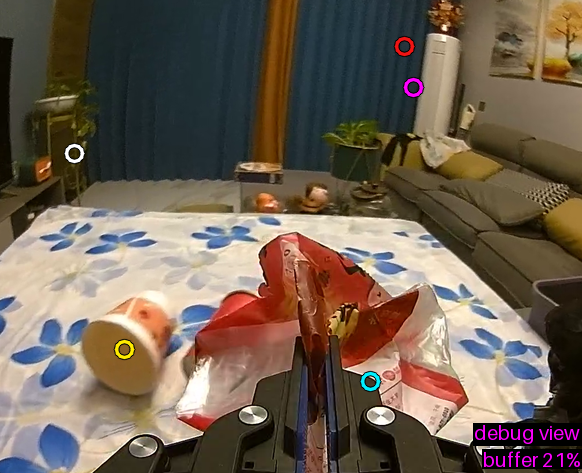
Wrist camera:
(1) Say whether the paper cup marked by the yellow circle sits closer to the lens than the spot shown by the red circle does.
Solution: yes
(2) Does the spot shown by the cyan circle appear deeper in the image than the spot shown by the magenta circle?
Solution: no
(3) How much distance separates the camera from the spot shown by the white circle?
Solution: The spot shown by the white circle has a depth from the camera of 2.00 meters.
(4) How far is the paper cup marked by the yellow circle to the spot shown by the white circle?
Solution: Measured point to point, the paper cup marked by the yellow circle and the spot shown by the white circle are 2.30 meters apart.
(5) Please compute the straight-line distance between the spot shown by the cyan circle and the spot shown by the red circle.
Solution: The straight-line distance between the spot shown by the cyan circle and the spot shown by the red circle is 3.77 meters.
